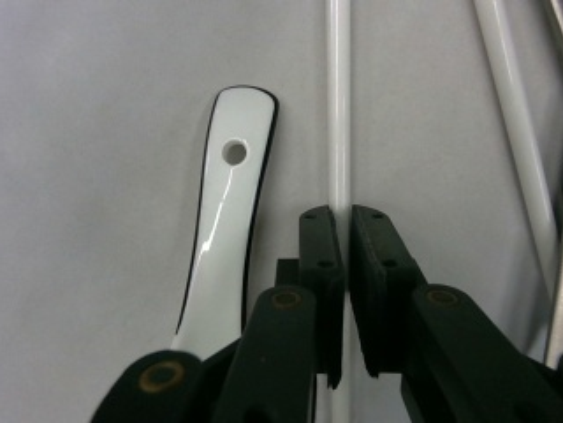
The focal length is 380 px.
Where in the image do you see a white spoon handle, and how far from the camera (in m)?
[222, 221], 0.099 m

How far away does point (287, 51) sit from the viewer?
107 mm

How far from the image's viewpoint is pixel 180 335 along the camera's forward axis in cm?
9.8

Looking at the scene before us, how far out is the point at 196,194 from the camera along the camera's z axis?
0.11 metres

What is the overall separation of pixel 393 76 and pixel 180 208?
0.07m

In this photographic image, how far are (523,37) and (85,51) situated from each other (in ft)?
0.41

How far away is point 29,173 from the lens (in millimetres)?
115

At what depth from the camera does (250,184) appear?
9.9 cm

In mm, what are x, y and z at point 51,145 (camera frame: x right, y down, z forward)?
(-65, -19, 114)

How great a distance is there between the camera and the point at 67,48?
0.11 m

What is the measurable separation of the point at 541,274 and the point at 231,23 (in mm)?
115

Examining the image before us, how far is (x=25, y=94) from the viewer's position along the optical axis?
0.11m

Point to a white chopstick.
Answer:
(338, 97)

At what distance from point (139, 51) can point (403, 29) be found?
0.245 ft

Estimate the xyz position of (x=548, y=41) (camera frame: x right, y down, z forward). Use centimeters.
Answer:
(7.4, -4.7, 10.0)

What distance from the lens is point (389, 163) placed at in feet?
0.35
